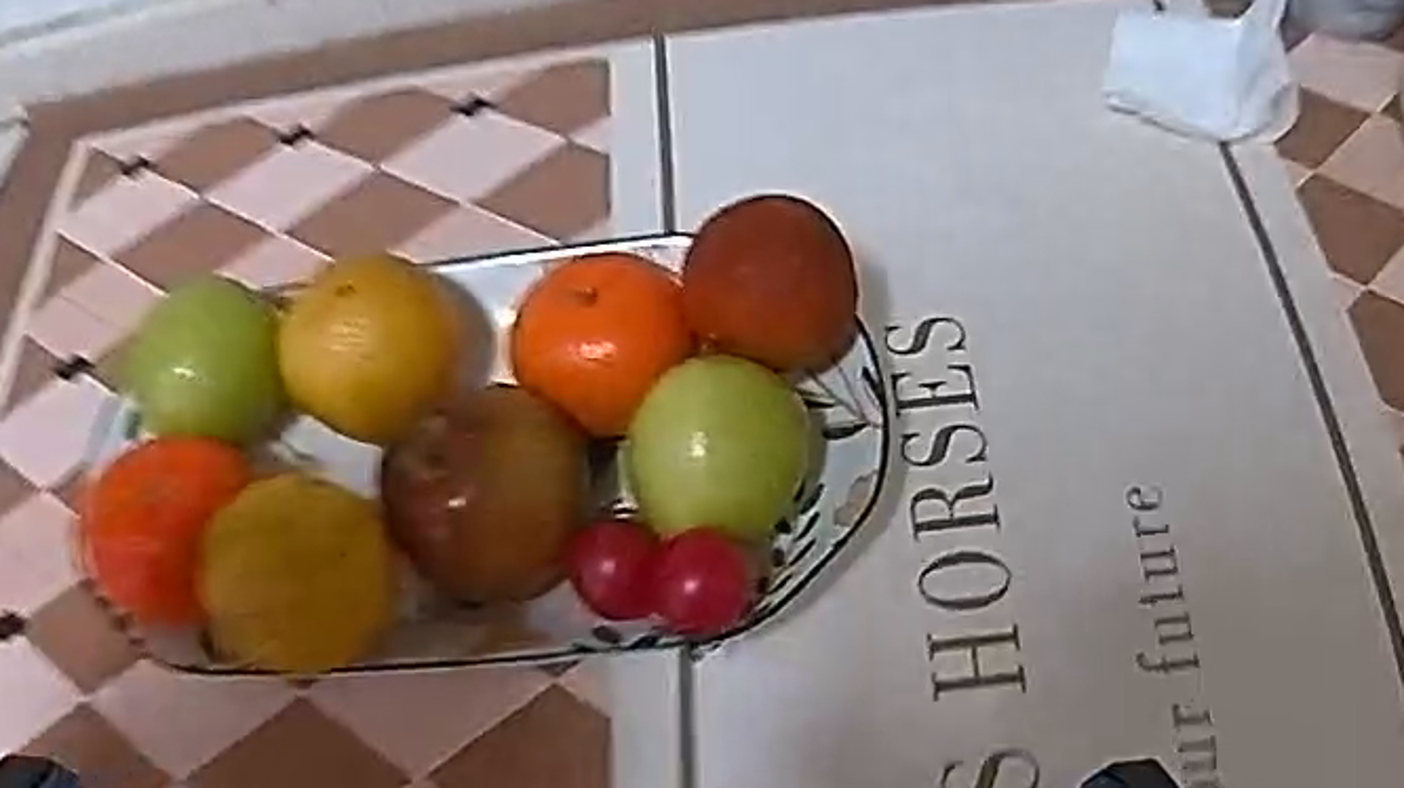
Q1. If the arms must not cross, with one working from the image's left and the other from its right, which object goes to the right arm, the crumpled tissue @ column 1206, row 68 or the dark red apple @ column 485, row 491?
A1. The crumpled tissue

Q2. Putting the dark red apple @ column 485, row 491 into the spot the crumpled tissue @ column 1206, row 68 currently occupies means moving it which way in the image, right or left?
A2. Right

